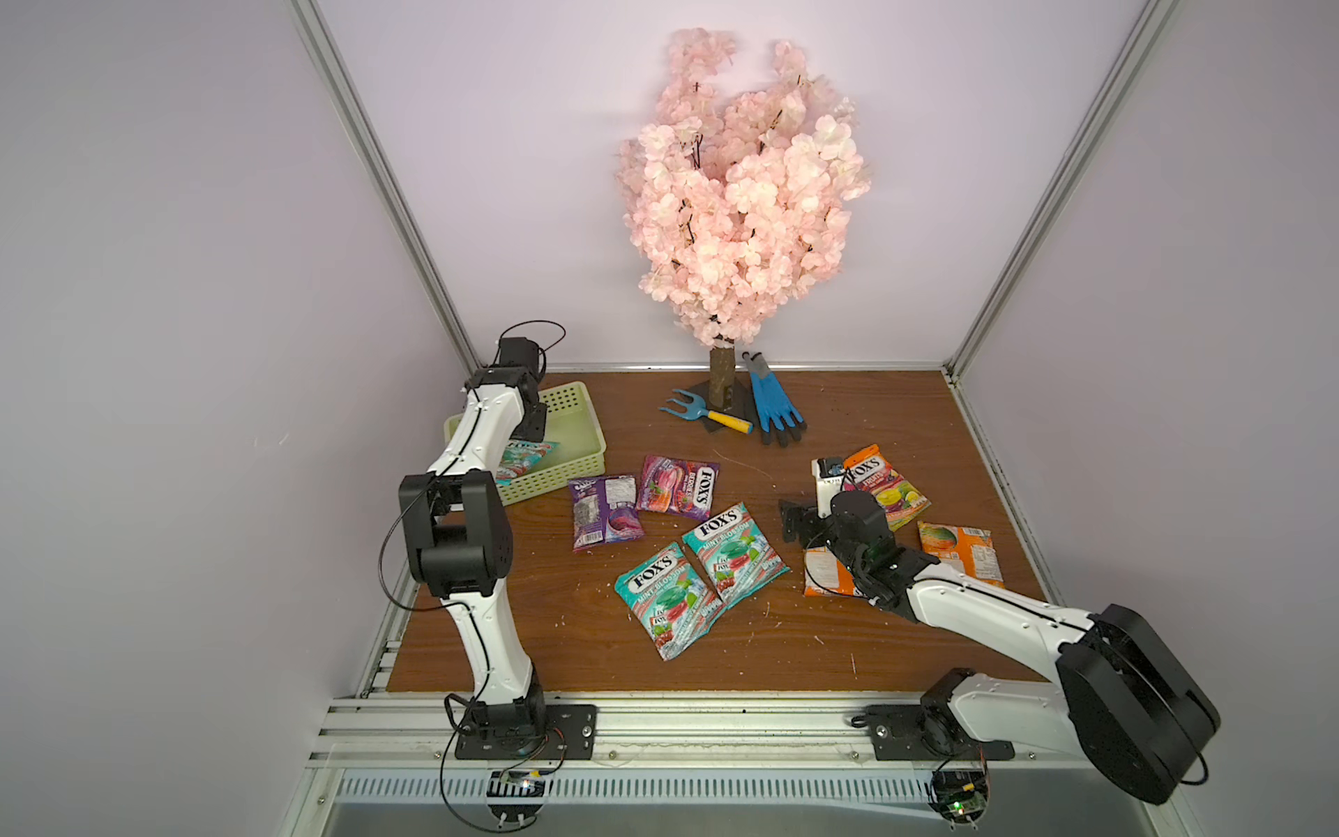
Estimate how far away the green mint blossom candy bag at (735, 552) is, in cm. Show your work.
Endpoints: (715, 516), (755, 587)
Actual size ~ 14.5 cm
Size in pixels = sqrt((755 - 715)**2 + (587 - 516)**2) = 81 px
Focal length ~ 510 px
Depth = focal length * actual size / size in pixels = 510 * 14.5 / 81 = 91.3 cm
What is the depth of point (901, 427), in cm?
112.6
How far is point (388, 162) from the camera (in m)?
0.886
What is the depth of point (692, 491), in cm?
99.0
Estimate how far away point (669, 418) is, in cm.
114.5
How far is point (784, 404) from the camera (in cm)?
113.4
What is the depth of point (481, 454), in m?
0.569
